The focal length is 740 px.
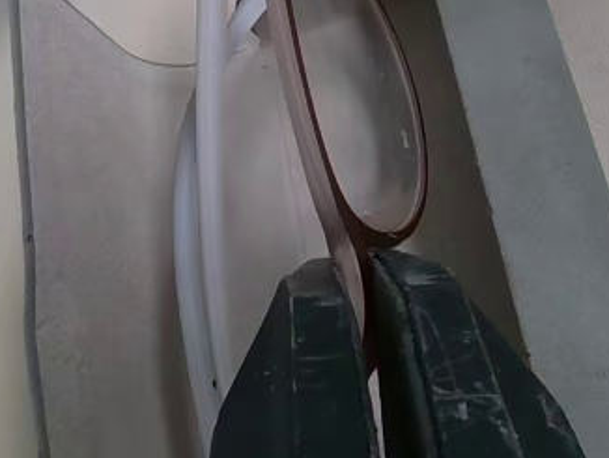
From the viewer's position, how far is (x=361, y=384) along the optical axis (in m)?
0.070

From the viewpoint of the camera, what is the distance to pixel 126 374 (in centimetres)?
12.5

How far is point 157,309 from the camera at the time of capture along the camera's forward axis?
13.5cm

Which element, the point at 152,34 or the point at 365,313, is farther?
the point at 152,34

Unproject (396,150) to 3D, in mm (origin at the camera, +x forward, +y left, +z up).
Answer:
(138, -17, 15)

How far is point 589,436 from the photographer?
4.30 inches

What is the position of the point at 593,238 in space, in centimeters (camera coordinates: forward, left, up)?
(11.5, -4.4, -0.1)

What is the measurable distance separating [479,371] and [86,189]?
0.275ft

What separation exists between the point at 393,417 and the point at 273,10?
0.057 meters

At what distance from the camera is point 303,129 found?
4.00 inches

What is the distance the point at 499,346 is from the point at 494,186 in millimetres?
49

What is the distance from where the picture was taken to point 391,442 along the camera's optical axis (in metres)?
0.079

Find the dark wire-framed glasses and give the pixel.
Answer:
(352,100)

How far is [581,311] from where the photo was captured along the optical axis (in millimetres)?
114

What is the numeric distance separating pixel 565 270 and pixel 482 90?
32 mm

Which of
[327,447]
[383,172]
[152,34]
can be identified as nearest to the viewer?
[327,447]

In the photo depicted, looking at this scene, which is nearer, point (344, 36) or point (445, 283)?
point (445, 283)

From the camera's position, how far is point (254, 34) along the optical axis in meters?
0.139
